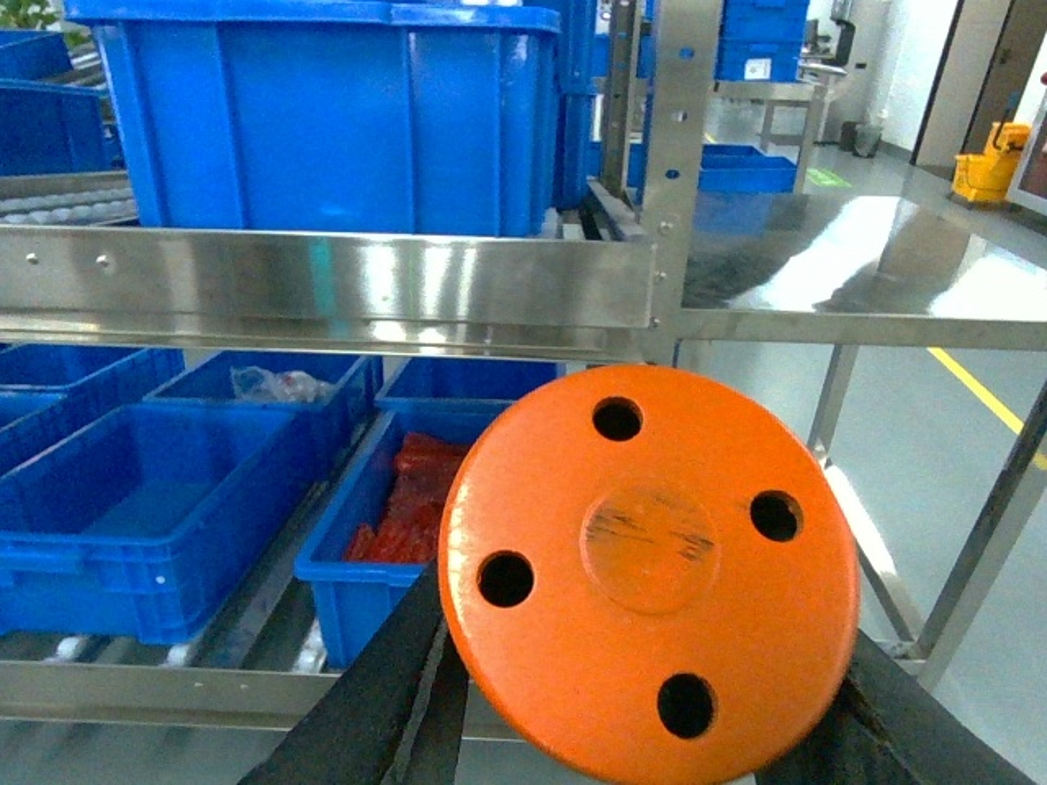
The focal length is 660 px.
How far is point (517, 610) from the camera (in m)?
0.07
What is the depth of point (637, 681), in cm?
6.3
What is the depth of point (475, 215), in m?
0.51
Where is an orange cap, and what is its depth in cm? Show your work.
Position in the image: (651, 571)
Edges: (442, 575), (858, 575)
Size in the image = 858 - 442 = 416 px
Actual size ≈ 4.2 cm
Depth = focal length · actual size / size in the image = 660 · 4.2 / 416 = 6.7 cm
